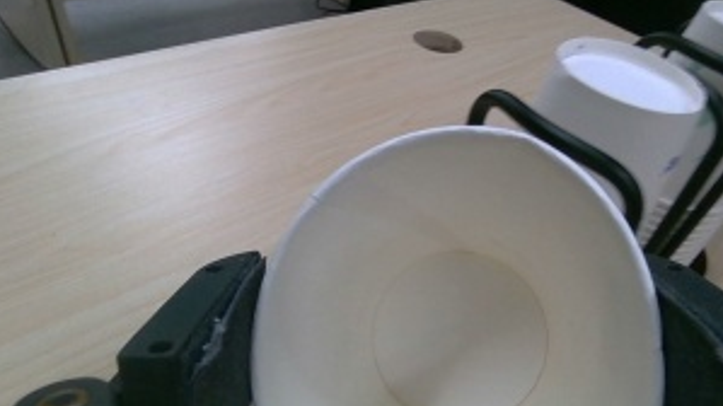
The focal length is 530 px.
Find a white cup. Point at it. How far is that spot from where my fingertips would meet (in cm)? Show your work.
Where the fingertips would meet: pixel (432, 286), depth ≈ 11.4 cm
White cup: pixel (620, 97), depth ≈ 16.4 cm
Forward = object depth − fingertip depth = 16.4 − 11.4 = 5.0 cm
Right of the fingertips ≈ 6.4 cm
Down from the fingertips ≈ -5.6 cm
Total distance = √(forward² + right² + down²) = √(5.0² + 6.4² + (-5.6)²) = 9.9 cm
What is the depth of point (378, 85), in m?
0.43
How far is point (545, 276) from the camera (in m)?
0.10
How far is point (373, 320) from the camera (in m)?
0.12
